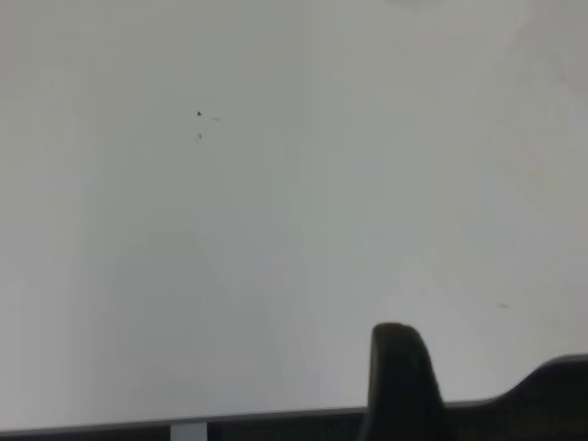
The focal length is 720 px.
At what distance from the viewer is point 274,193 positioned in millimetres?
542

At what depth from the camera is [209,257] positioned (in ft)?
1.70

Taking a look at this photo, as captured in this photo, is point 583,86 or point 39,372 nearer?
point 39,372

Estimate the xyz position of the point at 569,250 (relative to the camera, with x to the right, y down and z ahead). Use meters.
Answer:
(0.194, 0.021, 0.519)

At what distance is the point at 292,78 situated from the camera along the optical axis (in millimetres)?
591

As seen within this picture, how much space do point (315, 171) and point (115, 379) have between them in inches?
8.23

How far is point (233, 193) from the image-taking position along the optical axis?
543mm

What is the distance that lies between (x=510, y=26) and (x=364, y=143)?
17.0 cm

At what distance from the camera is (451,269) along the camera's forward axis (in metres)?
0.51

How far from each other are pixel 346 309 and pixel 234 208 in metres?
0.11

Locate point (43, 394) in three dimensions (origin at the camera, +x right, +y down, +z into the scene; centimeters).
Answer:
(-16.5, 11.5, 47.7)

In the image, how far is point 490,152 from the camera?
0.56m

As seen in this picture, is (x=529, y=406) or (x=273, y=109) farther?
(x=529, y=406)

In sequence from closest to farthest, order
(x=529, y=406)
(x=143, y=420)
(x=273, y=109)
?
(x=143, y=420), (x=273, y=109), (x=529, y=406)

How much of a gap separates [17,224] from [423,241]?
0.30m

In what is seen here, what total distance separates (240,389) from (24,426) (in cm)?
14.1

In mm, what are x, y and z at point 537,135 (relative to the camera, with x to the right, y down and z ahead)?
(187, -66, 563)

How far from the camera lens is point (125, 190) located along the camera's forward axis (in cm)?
54.5

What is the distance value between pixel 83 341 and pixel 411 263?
23.4 centimetres

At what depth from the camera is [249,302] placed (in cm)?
50.4

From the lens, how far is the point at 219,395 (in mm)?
476

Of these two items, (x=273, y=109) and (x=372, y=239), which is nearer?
(x=372, y=239)

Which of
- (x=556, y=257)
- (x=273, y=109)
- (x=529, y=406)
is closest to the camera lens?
(x=556, y=257)
